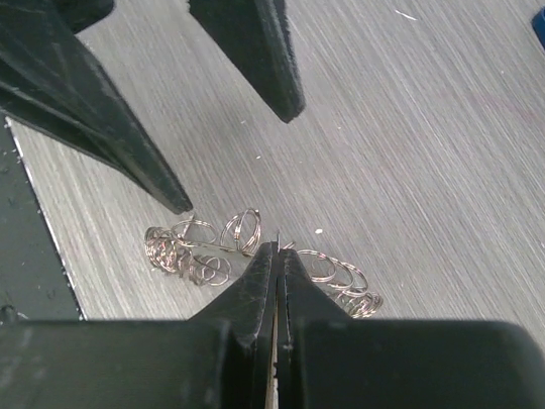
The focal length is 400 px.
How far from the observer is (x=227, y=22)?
0.16 m

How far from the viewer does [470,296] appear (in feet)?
1.07

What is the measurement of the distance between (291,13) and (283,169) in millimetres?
156

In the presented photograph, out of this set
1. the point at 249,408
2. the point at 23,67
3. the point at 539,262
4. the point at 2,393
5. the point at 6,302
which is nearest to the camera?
the point at 2,393

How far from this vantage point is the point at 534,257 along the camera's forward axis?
340 mm

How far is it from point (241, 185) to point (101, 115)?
0.22 m

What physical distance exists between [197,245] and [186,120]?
0.11m

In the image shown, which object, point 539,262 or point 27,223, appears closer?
point 27,223

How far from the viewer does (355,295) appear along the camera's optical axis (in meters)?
0.32

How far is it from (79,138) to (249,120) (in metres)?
0.21

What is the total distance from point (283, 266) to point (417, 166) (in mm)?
269

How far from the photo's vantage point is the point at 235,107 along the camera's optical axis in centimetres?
34.5

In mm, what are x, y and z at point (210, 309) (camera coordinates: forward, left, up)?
(86, 13, -23)

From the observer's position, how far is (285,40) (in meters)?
0.15

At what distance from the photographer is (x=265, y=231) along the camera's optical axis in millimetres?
321

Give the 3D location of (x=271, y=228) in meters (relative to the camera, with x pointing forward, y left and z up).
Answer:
(0.322, 0.000, -0.020)

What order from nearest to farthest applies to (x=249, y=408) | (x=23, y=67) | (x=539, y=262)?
(x=249, y=408) < (x=23, y=67) < (x=539, y=262)

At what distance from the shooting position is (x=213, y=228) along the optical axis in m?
0.32

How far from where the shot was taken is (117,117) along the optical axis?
116mm

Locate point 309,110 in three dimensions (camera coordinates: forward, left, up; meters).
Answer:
(0.351, -0.033, 0.083)

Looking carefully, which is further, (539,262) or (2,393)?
(539,262)

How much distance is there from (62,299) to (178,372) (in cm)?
30.5

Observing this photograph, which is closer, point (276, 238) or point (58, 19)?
point (58, 19)
